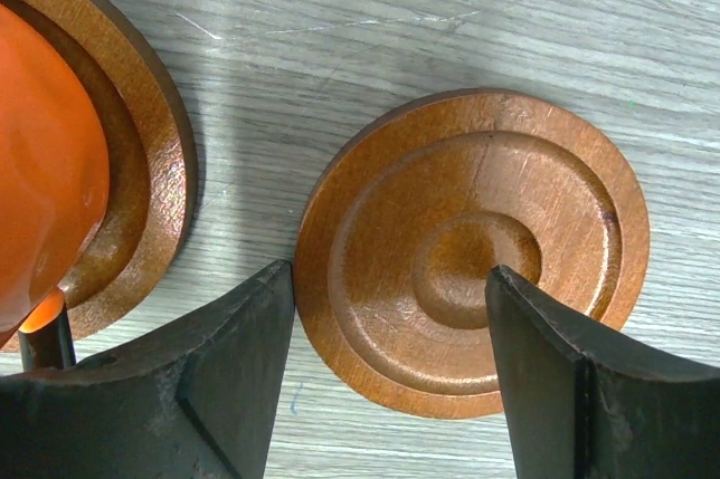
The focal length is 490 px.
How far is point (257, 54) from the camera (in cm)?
12.7
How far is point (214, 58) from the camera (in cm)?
12.6
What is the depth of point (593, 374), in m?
0.069
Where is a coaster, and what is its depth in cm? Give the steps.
Location: (479, 183)
Edges: (316, 350), (613, 144)
Size in the image = √((613 − 316)² + (350 − 144)²) = 361 px
True size ≈ 10.8 cm
Distance = focal length × true size ÷ size in the image = 490 × 10.8 ÷ 361 = 14.7 cm
